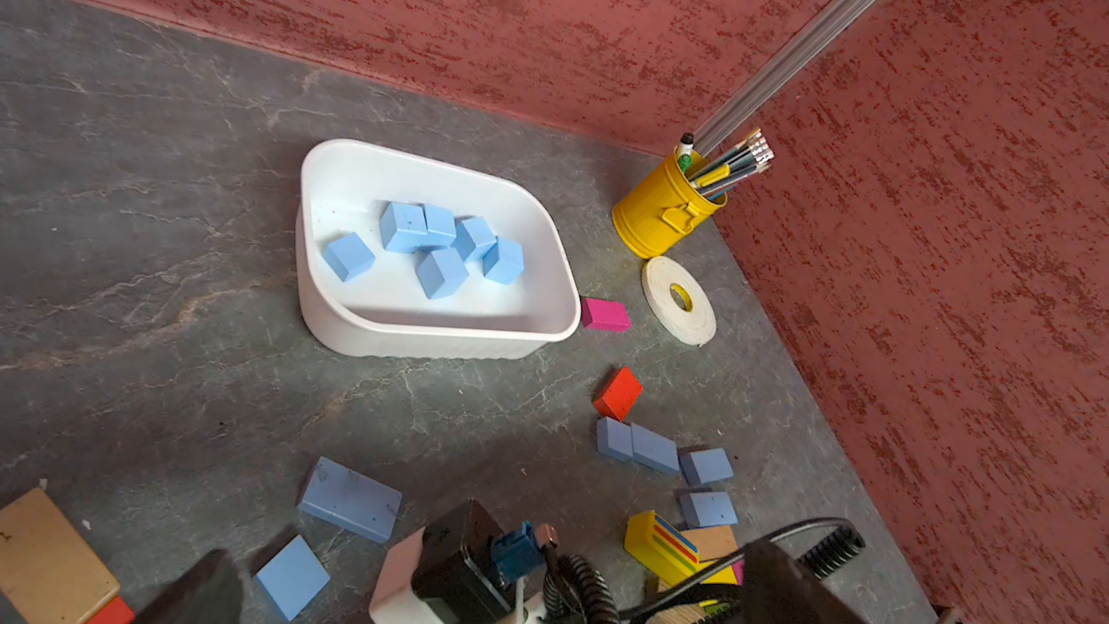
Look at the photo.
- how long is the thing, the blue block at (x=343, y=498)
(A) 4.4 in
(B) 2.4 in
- B
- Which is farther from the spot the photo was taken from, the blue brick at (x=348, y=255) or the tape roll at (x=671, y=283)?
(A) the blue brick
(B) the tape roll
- B
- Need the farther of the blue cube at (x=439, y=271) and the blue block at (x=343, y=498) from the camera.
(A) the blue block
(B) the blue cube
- B
